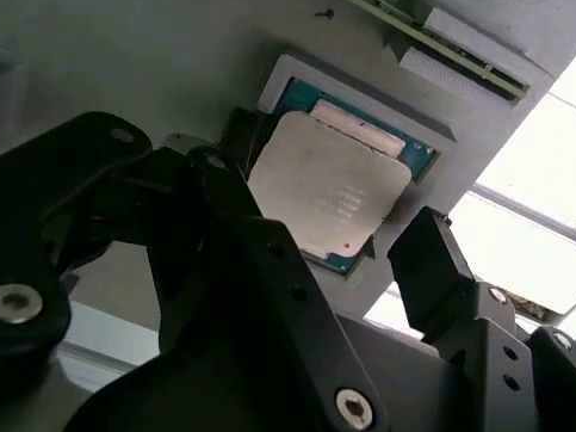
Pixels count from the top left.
Input: Along the viewing direction, how far away is the small square silvery cpu at (329, 198)?
Output: Close to 0.144 meters.
Input: Along the viewing direction, how far away is the grey plastic tray at (103, 26)?
Output: Close to 0.135 meters.
Input: Along the viewing direction, how far away is the point at (562, 0)?
Output: Close to 0.121 meters.
Input: Along the viewing direction, how far away is the point at (401, 57)?
Output: Close to 0.113 meters.
Input: Along the viewing direction, how far away is the point at (322, 417)?
Output: Close to 0.061 meters.
Input: Along the viewing direction, how far away is the point at (305, 116)?
Output: Close to 0.130 meters.
Input: Depth estimate for the point at (177, 155), please.
Output: I'd estimate 0.117 meters.
